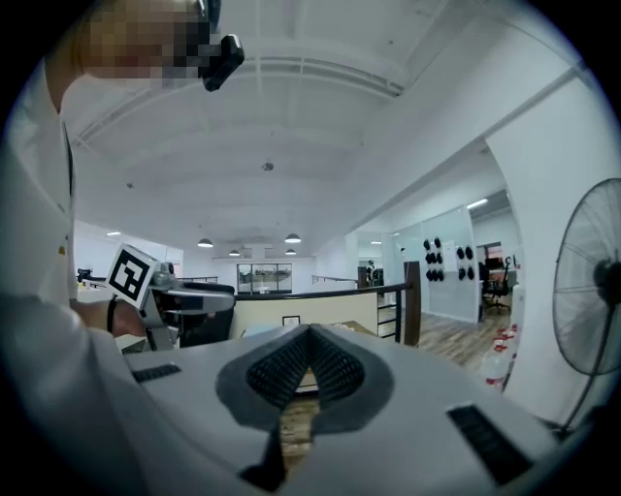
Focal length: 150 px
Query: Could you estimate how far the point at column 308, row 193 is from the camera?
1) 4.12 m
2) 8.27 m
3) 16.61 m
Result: 1)
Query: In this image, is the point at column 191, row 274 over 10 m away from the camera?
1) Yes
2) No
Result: 2)
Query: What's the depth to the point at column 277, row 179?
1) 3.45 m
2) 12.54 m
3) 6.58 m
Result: 1)
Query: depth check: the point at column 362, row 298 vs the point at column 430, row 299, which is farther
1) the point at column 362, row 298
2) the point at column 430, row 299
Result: 2)
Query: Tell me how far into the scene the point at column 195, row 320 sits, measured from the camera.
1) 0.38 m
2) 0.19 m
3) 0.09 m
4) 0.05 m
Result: 2)
